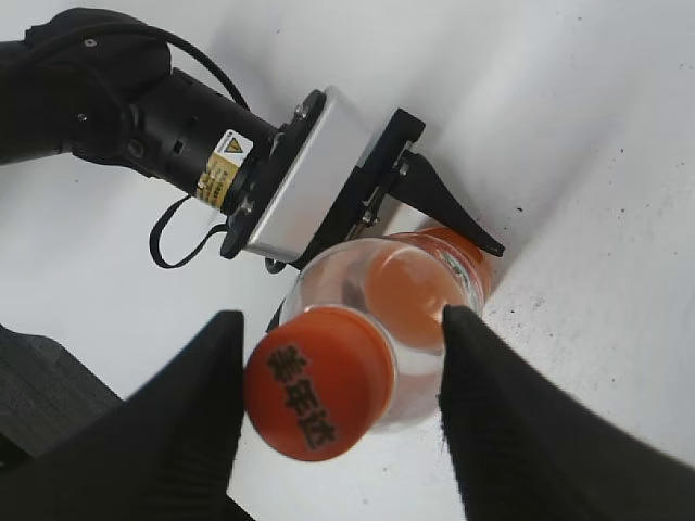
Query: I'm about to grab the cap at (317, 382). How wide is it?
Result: 3 centimetres
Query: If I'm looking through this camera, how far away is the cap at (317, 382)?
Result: 11 centimetres
